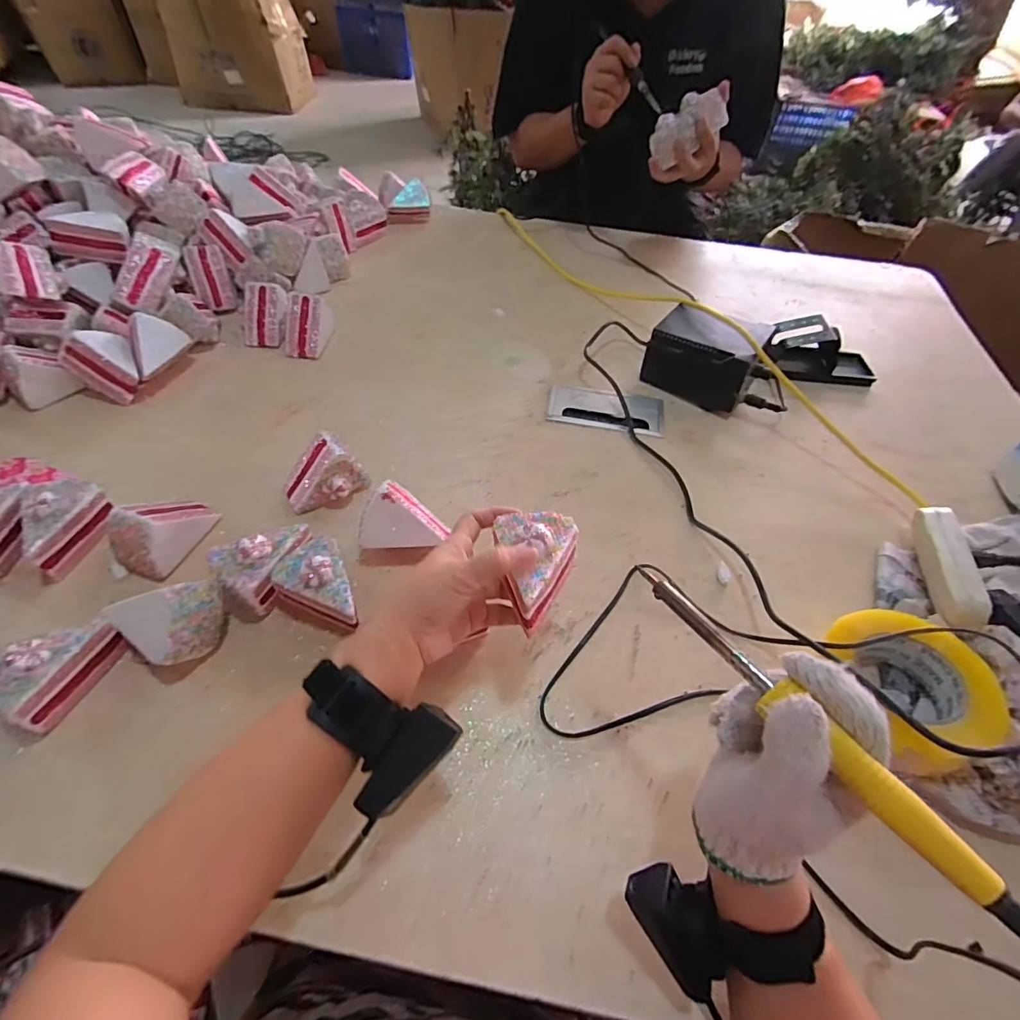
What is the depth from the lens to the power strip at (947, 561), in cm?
52.1
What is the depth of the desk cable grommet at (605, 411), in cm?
70.0
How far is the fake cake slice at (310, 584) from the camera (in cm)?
45.8
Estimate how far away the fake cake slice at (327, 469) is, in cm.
55.9
